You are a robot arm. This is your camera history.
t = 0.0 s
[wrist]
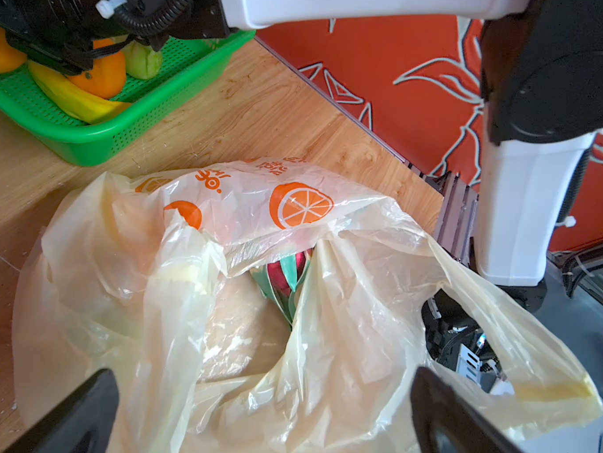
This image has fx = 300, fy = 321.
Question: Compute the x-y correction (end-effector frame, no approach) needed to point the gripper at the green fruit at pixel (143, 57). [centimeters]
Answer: left by 16.2cm, up by 8.4cm

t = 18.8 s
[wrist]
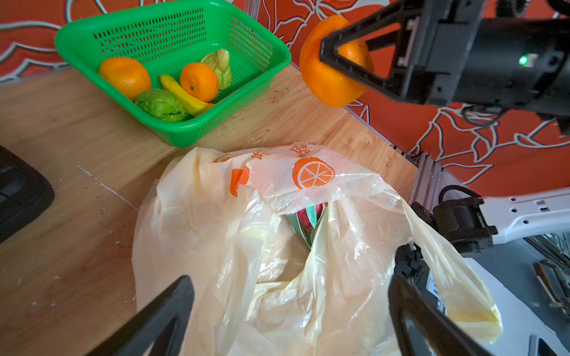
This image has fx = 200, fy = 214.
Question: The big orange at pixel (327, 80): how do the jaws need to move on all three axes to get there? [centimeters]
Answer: right by 3.7cm, up by 7.5cm, forward by 13.7cm

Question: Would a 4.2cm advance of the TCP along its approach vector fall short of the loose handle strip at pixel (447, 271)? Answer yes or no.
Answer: yes

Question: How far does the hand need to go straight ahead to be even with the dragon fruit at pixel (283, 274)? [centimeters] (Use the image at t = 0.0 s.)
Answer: 20.0cm

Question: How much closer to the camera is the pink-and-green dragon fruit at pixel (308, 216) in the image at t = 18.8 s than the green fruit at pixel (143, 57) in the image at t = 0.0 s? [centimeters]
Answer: 8.9cm

